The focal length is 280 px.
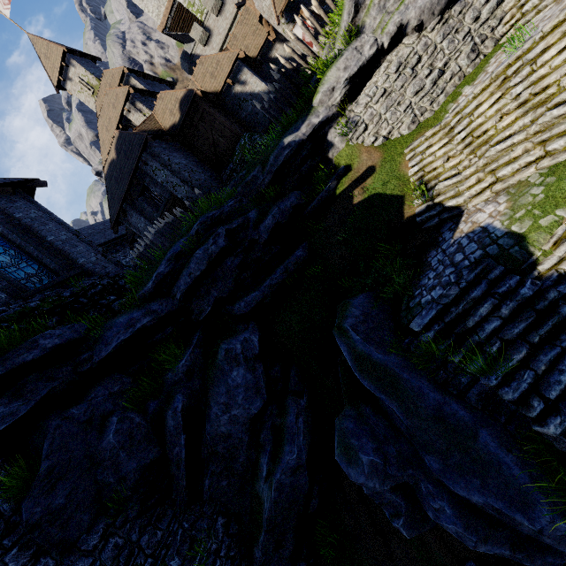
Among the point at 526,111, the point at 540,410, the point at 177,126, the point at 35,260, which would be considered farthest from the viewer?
the point at 177,126

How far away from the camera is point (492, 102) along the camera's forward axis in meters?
7.89

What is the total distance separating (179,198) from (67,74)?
23.3m

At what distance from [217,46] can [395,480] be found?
133 feet

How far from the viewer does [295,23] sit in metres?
17.1

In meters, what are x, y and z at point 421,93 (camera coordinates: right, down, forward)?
(5.16, -7.07, 10.55)

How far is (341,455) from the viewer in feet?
18.7

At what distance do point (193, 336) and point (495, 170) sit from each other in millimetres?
10301

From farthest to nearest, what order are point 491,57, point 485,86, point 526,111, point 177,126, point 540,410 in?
point 177,126 > point 491,57 > point 485,86 > point 526,111 > point 540,410

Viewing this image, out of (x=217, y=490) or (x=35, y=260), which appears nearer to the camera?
(x=217, y=490)

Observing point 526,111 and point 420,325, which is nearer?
point 420,325

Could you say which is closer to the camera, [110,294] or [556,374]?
[556,374]

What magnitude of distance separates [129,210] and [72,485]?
16.1 metres

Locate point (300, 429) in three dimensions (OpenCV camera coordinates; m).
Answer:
(0.49, 4.15, 8.02)

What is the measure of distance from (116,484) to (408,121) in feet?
49.2

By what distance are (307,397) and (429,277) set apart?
16.8ft

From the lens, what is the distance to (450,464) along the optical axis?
16.5 feet

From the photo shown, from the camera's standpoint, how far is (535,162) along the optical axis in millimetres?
6707

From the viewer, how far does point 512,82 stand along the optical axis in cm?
736

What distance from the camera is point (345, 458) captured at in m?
5.63

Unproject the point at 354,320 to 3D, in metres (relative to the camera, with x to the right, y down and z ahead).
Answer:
(1.84, 0.97, 7.30)

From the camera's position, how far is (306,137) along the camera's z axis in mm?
11734

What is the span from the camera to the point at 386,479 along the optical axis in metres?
5.27
